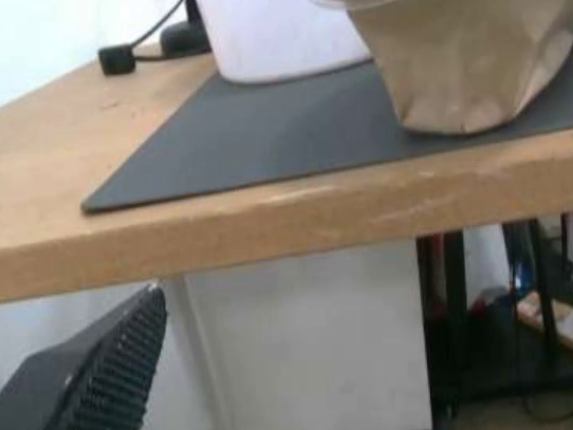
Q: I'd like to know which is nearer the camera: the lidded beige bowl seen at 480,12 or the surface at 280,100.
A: the lidded beige bowl seen at 480,12
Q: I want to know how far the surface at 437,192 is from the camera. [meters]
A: 0.217 meters
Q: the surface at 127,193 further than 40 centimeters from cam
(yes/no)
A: no
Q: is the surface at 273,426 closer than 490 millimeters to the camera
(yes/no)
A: no
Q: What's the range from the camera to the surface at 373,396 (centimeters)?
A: 105.5 centimeters
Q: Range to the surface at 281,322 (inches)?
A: 40.7 inches
